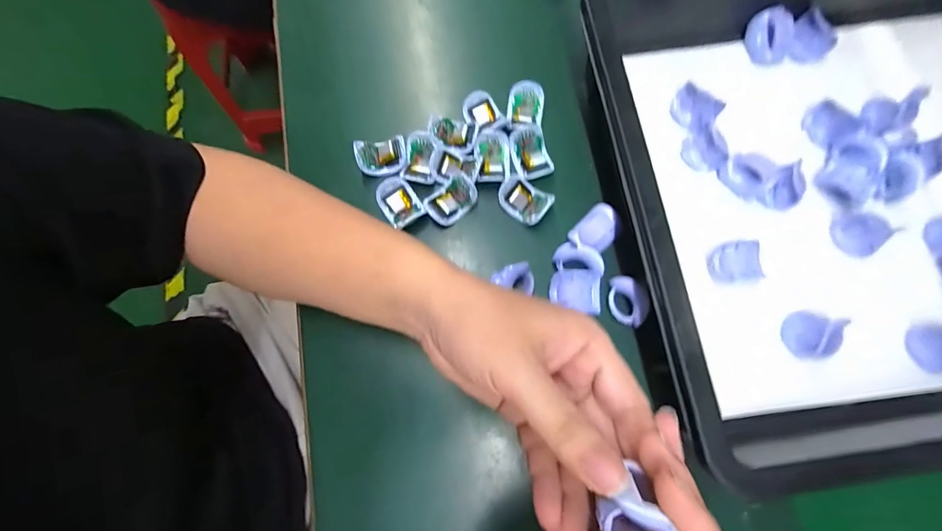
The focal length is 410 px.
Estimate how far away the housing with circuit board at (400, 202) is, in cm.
34.0
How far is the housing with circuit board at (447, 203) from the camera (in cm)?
33.4
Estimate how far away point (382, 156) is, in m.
0.340
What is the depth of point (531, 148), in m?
0.339
